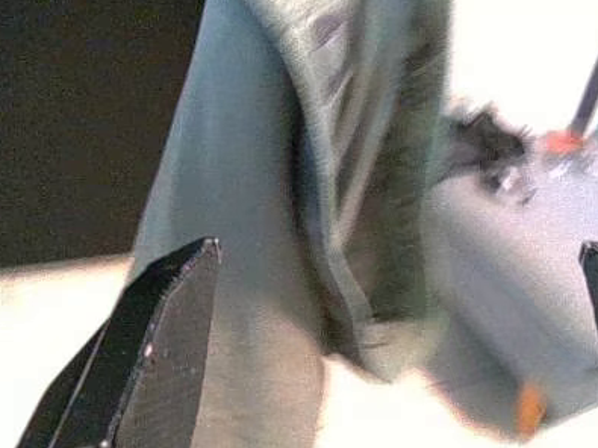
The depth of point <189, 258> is 10 centimetres.
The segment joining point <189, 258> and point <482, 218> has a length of 86 centimetres.
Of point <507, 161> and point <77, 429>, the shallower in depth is point <77, 429>.
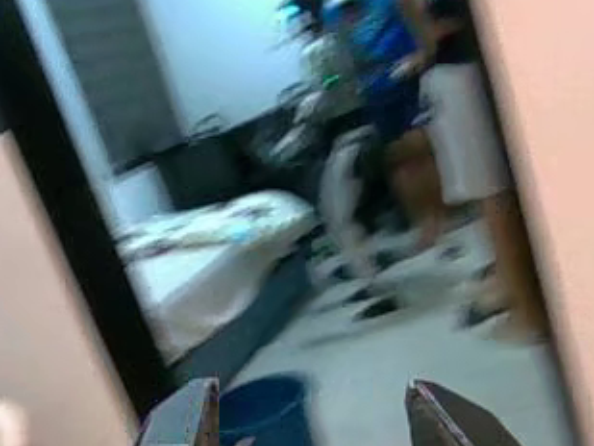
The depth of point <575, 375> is 106 centimetres.
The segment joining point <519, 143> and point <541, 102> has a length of 5 centimetres.
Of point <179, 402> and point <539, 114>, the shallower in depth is point <179, 402>.
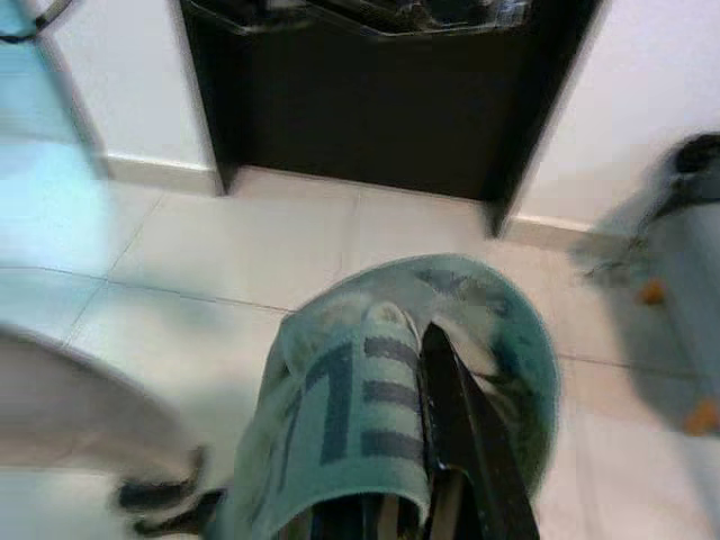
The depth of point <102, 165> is 121 centimetres.
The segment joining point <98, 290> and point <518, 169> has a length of 98 centimetres.
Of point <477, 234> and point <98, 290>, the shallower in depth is point <98, 290>.
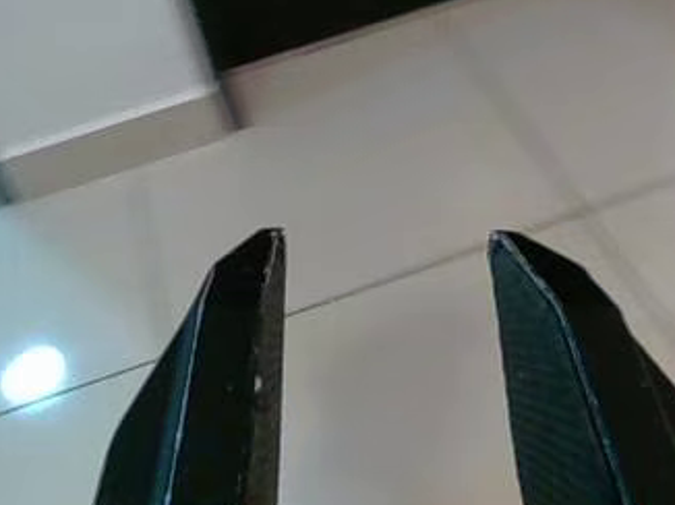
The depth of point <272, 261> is 9 centimetres.
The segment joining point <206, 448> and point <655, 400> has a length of 4 centimetres.
